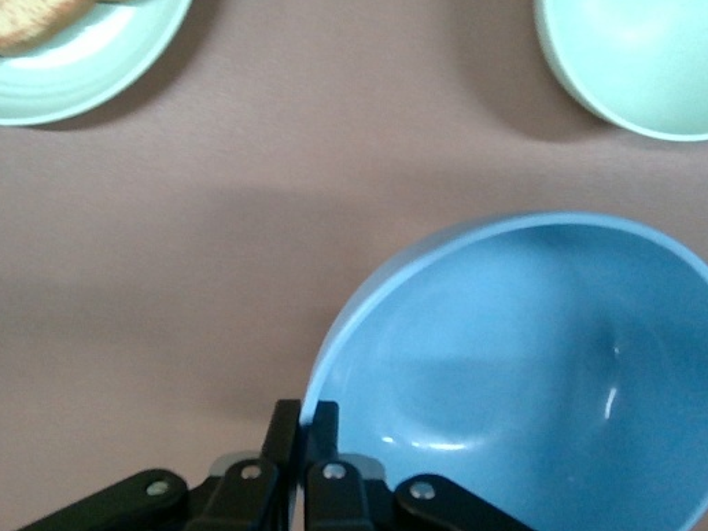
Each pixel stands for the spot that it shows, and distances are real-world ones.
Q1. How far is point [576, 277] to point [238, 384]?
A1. About 20.8 cm.

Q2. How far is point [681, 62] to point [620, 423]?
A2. About 19.1 cm.

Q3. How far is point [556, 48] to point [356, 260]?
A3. About 14.4 cm.

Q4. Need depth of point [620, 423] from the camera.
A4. About 18.1 cm.

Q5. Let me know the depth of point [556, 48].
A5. About 22.0 cm.

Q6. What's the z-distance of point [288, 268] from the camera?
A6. About 29.8 cm.

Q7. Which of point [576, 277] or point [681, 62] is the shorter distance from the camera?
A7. Point [576, 277].

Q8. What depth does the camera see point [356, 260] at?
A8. About 29.8 cm.

